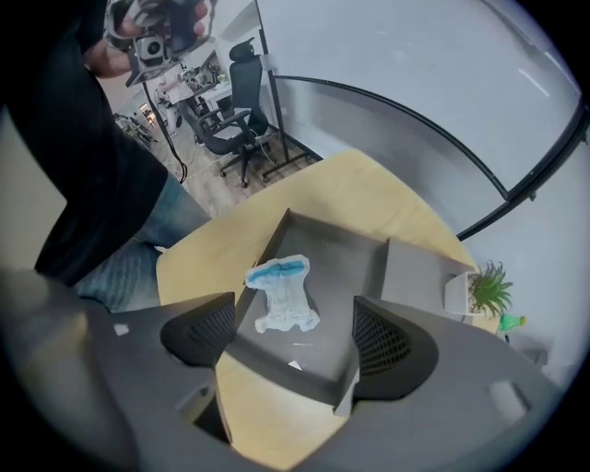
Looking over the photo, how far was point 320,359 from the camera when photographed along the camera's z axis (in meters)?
0.151

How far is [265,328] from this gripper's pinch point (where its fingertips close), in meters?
0.098

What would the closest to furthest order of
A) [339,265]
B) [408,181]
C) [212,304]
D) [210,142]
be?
[212,304]
[339,265]
[408,181]
[210,142]

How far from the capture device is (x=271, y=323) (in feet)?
0.535

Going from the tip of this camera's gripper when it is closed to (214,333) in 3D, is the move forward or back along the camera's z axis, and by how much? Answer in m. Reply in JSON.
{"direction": "back", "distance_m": 0.045}

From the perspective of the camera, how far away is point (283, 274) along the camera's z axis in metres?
0.181

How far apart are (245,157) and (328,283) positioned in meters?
1.733

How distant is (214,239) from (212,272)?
0.232ft

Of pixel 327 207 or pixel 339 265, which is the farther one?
pixel 327 207

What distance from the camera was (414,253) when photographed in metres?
0.159

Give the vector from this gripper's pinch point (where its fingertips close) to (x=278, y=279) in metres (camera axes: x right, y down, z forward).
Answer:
(-0.015, 0.008, 0.071)

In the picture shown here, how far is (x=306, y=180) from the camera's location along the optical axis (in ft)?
1.025

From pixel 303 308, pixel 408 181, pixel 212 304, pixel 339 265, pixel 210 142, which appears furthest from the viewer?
pixel 210 142

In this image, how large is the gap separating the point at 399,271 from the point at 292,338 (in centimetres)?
17.1

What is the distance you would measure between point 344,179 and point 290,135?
1673 millimetres

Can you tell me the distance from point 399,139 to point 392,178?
1.866ft

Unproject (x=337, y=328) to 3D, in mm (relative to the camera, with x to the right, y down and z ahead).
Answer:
(60, 134, 169)

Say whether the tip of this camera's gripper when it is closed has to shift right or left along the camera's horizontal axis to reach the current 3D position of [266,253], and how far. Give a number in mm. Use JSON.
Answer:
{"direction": "left", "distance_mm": 37}

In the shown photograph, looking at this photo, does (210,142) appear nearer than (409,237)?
No

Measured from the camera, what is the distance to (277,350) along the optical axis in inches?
6.37

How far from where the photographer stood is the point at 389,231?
0.233 metres

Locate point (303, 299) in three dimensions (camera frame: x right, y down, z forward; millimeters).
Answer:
(11, 88, 176)

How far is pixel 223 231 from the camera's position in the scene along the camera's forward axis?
0.899 feet

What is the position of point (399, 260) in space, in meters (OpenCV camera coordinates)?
(0.139, 0.036, 0.158)

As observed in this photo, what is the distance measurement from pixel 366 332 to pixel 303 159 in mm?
1749

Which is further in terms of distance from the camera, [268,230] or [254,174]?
[254,174]

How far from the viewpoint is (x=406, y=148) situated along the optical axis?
566mm
